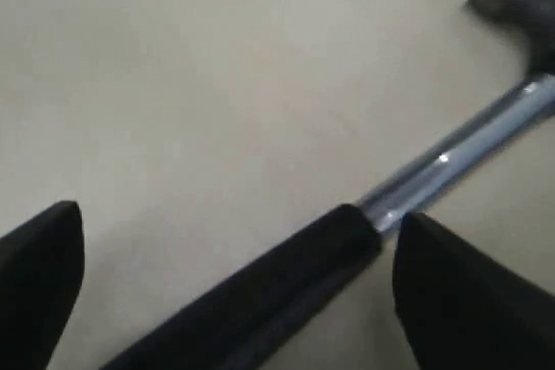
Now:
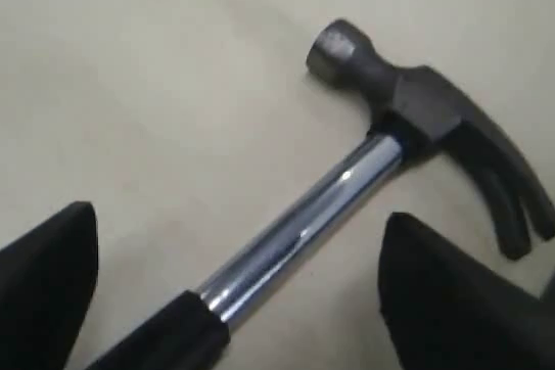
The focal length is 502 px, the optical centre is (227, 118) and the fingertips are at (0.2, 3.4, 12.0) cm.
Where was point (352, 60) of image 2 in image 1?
out of view
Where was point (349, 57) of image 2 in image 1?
out of view
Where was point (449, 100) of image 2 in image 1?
out of view
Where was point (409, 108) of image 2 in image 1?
out of view
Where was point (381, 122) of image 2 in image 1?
[546, 61]
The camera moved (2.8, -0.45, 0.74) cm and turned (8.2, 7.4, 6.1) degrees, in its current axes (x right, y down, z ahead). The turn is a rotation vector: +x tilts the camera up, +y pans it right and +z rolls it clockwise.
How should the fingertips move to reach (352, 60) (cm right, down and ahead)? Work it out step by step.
Match in image 1: out of view, so can't triangulate
Depth ≈ 17.8 cm
Right of the camera = (x − centre x) × depth / focal length = (352 − 227) × 17.8 / 502 = 4.4 cm
Down from the camera = (y − centre y) × depth / focal length = (60 − 118) × 17.8 / 502 = -2.1 cm
Offset = (right, down, depth) − fingertips = (4.4, -2.1, 17.8) − (0.2, 3.4, 12.0) = (4.2, -5.5, 5.8) cm
Is that point where the fingertips would close? no
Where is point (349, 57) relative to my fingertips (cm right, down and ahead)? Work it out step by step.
Match in image 1: out of view, so can't triangulate
Depth ≈ 17.8 cm
Right of the camera = (x − centre x) × depth / focal length = (349 − 227) × 17.8 / 502 = 4.3 cm
Down from the camera = (y − centre y) × depth / focal length = (57 − 118) × 17.8 / 502 = -2.2 cm
Offset = (right, down, depth) − fingertips = (4.3, -2.2, 17.8) − (0.2, 3.4, 12.0) = (4.1, -5.6, 5.8) cm
Is that point where the fingertips would close? no
